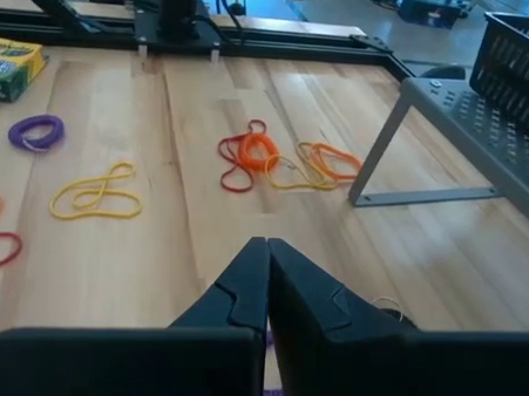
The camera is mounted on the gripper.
Which half of the picture (left or right) would you mask so that the purple coil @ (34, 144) stays visible?
=> right
If this photo were flipped left-to-right, on which side would the purple coil appear, left or right?
=> right
